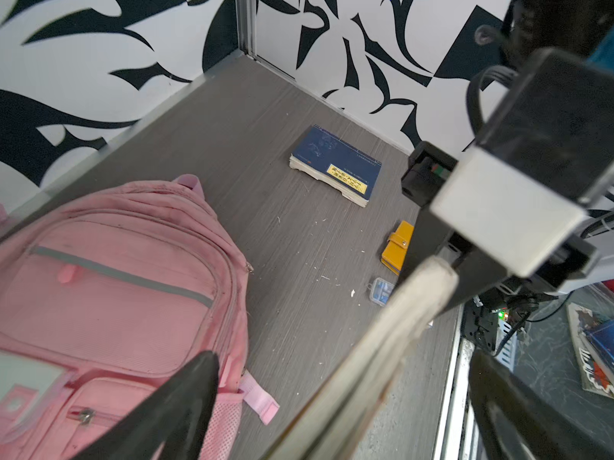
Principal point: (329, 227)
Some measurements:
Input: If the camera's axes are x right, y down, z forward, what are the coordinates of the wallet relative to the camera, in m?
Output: 0.120, 0.041, 0.523
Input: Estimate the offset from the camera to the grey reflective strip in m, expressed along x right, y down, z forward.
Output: -0.268, 0.066, 0.321
